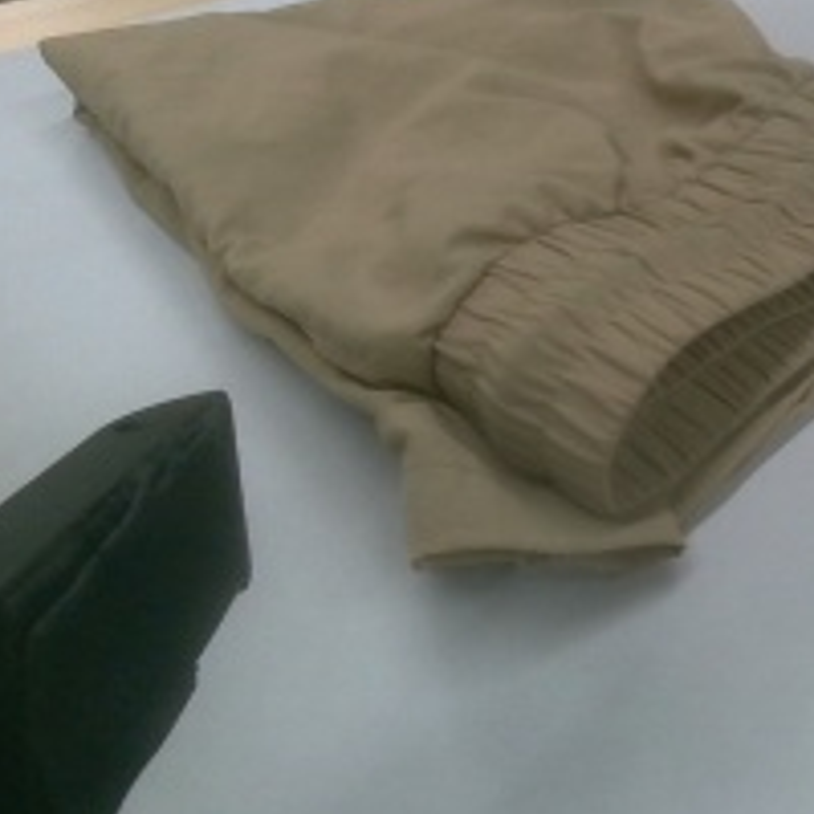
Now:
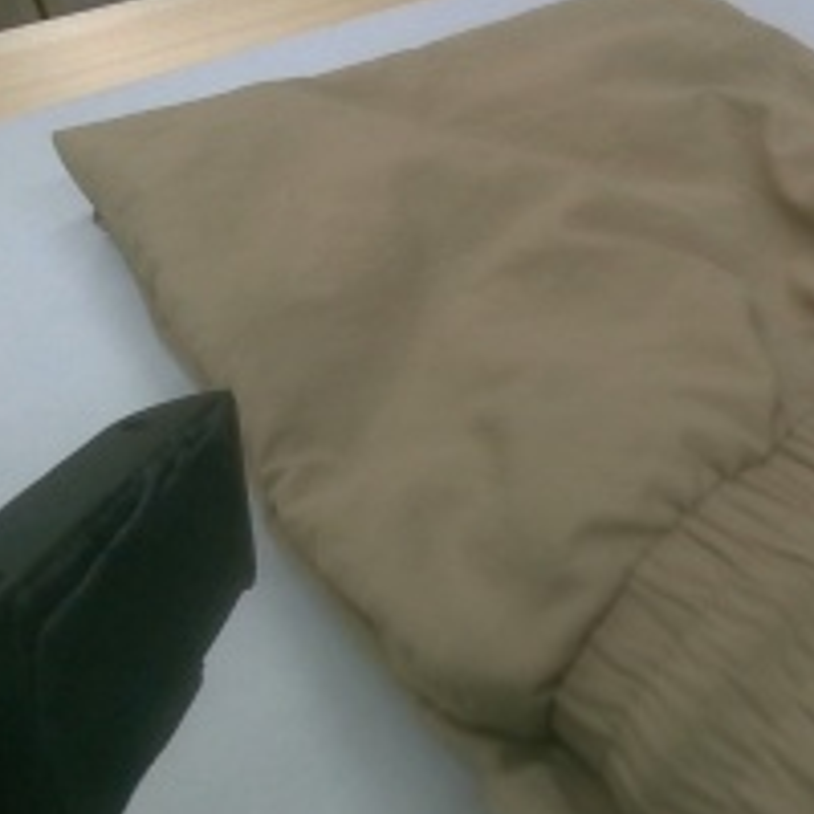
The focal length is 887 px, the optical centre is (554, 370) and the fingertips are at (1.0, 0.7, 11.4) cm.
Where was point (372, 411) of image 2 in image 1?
[304, 213]
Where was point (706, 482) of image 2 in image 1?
[557, 217]
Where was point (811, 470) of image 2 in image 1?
[648, 224]
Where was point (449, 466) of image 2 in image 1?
[364, 234]
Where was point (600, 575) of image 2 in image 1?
[470, 263]
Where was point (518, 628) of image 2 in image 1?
[408, 303]
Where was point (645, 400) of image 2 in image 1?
[515, 175]
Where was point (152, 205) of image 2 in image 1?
[126, 80]
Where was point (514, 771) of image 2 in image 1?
[404, 402]
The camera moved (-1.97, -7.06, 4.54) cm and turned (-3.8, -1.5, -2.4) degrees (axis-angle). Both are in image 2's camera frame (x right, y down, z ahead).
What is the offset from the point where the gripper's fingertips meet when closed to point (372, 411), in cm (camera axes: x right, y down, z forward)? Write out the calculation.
Match in image 1: (304, 213)
Lens distortion: small
With the camera's turn undone = (304, 213) rotated by (3.8, 1.5, 2.4) degrees = (334, 143)
Parallax in y = 143 - 411 = -268 px
Pixels from centre = 143 - 370 = -227 px
Depth = (focal length * move down - pixels from centre * move ahead) / parallax = (887 * (-7.06) - (-227) * 4.54) / (-268) = (-6262.22 - (-1030.58)) / (-268) = -5231.64 / (-268) = 19.5 cm
Right of the camera = (x - centre x) * depth / focal length = (372 - 554) * 19.5 / 887 = -4.0 cm
Down from the camera = (y - centre y) * depth / focal length = (411 - 370) * 19.5 / 887 = 0.9 cm
From the fingertips = (right, down, depth) - fingertips = (-4.0, 0.9, 19.5) - (1.0, 0.7, 11.4) = (-5.0, 0.2, 8.1) cm
Between the fingers? no
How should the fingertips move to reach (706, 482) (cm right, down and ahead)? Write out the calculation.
Match in image 1: (557, 217)
Lens distortion: small
With the camera's turn undone = (557, 217) rotated by (3.8, 1.5, 2.4) degrees = (588, 156)
Parallax in y = 156 - 482 = -326 px
Pixels from centre = 156 - 370 = -214 px
Depth = (focal length * move down - pixels from centre * move ahead) / parallax = (887 * (-7.06) - (-214) * 4.54) / (-326) = (-6262.22 - (-971.56)) / (-326) = -5290.66 / (-326) = 16.2 cm
Right of the camera = (x - centre x) * depth / focal length = (706 - 554) * 16.2 / 887 = 2.8 cm
Down from the camera = (y - centre y) * depth / focal length = (482 - 370) * 16.2 / 887 = 2.0 cm
From the fingertips = (right, down, depth) - fingertips = (2.8, 2.0, 16.2) - (1.0, 0.7, 11.4) = (1.8, 1.3, 4.8) cm
Between the fingers? no
